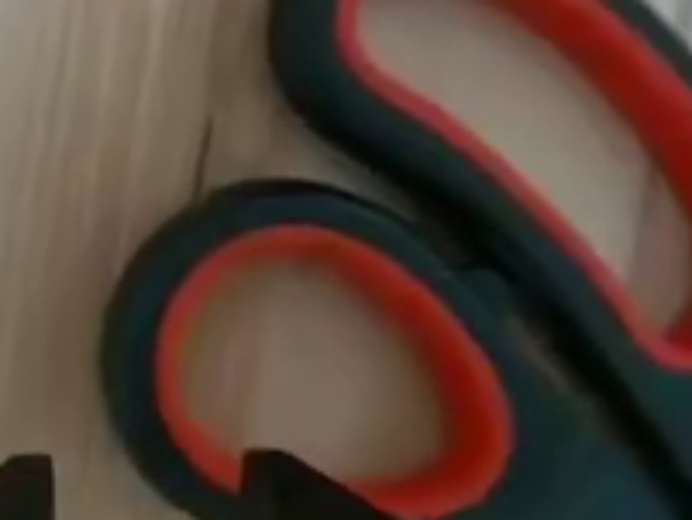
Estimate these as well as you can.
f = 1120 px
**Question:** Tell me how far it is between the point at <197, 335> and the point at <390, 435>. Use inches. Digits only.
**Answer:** 1

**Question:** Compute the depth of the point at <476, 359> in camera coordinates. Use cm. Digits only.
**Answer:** 13

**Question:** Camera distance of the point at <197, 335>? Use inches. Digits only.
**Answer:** 5

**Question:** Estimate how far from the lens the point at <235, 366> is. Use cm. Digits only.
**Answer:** 13

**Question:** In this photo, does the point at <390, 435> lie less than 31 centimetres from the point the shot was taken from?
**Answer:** yes

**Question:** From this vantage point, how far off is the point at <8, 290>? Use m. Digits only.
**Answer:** 0.12

